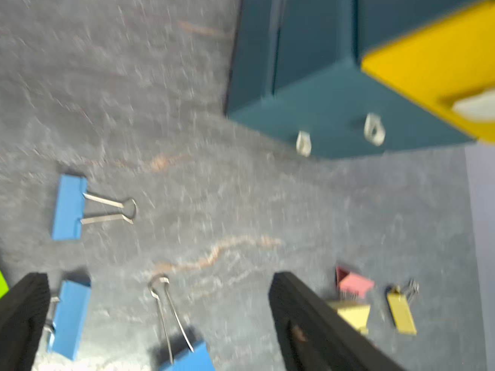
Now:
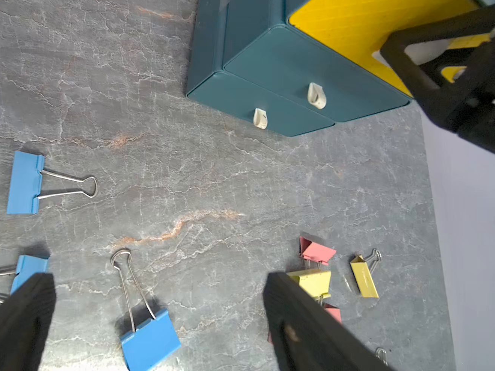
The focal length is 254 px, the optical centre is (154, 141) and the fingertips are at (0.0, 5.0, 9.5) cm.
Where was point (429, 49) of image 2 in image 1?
out of view
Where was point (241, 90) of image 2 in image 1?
[289, 117]
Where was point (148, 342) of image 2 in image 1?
out of view
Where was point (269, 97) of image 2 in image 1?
[320, 126]
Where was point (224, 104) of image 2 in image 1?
[267, 127]
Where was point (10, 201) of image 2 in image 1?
[55, 226]
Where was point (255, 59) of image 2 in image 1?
[313, 90]
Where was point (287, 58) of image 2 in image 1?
[348, 92]
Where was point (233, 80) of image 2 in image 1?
[284, 107]
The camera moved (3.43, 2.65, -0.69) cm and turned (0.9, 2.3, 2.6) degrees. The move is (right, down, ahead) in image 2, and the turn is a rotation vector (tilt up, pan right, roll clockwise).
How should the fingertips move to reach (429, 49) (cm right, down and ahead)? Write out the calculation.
In image 1: out of view, so can't triangulate
Depth by eye: about 15.6 cm
Right of the camera: about 16.9 cm
Down from the camera: about -5.4 cm
From the fingertips = (right, down, depth) - fingertips = (16.9, -5.4, 15.6) - (0.0, 5.0, 9.5) = (16.9, -10.4, 6.1) cm
Between the fingers? no
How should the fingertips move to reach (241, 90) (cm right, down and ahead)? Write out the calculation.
In image 1: (289, 117)
Lens distortion: small
Without the rotation = (289, 117) rotated by (-0.9, -2.3, -2.6) degrees = (275, 116)
Parallax in x = 275 - 241 = 34 px
Pixels from centre = 275 - 154 = 121 px
Depth = (focal length * move right - pixels from centre * move ahead) / parallax = (254 * 3.43 - 121 * (-0.69)) / 34 = (871.22 - (-83.49)) / 34 = 954.71 / 34 = 28.1 cm
Right of the camera: about 9.5 cm
Down from the camera: about -5.3 cm
From the fingertips = (right, down, depth) - fingertips = (9.5, -5.3, 28.1) - (0.0, 5.0, 9.5) = (9.5, -10.3, 18.6) cm
Between the fingers? no
